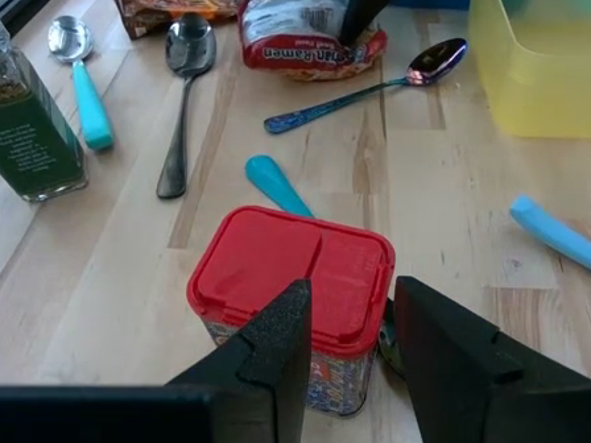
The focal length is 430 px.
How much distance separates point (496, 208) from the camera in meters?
0.254

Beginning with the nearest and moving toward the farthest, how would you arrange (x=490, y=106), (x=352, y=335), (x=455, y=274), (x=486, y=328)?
(x=486, y=328)
(x=352, y=335)
(x=455, y=274)
(x=490, y=106)

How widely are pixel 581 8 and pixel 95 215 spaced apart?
45.1 centimetres

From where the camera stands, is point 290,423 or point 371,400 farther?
point 371,400

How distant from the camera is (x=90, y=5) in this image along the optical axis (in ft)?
1.524

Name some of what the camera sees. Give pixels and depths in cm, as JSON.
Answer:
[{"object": "red-lidded jar", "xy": [265, 259], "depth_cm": 14.7}, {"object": "green spice jar", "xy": [1, 111], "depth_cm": 23.6}]

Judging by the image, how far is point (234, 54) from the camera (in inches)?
15.08

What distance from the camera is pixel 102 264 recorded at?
25.2 centimetres

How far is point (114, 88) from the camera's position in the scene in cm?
36.3

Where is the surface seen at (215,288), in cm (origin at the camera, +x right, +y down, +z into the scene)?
(-2.6, 2.2, 14.2)

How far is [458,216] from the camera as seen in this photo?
253 millimetres

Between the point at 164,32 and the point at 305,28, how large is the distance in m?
0.176

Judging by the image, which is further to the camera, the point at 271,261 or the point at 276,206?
the point at 276,206

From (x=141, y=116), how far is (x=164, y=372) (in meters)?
0.208

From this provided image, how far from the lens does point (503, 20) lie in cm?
27.0

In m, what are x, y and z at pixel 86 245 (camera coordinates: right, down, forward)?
(-0.125, 0.015, 0.261)

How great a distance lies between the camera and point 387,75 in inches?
13.68

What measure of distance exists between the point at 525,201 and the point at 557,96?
0.259 ft
